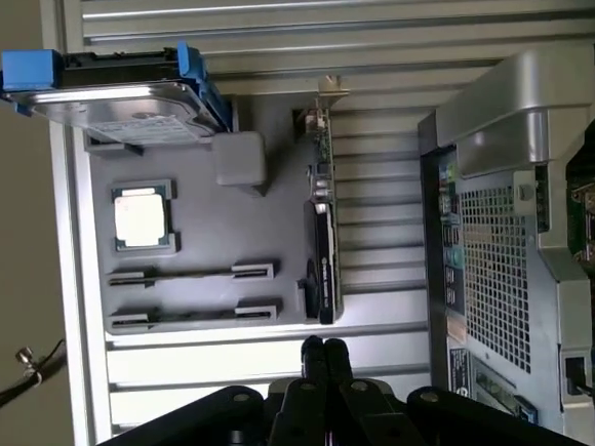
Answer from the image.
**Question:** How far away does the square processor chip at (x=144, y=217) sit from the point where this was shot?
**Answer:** Around 34.5 cm.

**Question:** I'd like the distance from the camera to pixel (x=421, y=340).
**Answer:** Around 37.3 cm.

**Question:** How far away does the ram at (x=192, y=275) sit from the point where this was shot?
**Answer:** Around 35.1 cm.

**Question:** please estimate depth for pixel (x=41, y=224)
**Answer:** Around 119.5 cm.

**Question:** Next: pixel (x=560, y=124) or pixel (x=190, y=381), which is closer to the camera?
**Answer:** Pixel (x=560, y=124).

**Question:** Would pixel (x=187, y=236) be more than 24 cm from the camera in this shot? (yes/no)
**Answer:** Yes.

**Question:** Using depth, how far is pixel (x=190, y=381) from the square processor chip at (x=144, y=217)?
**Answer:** Around 15.8 cm.

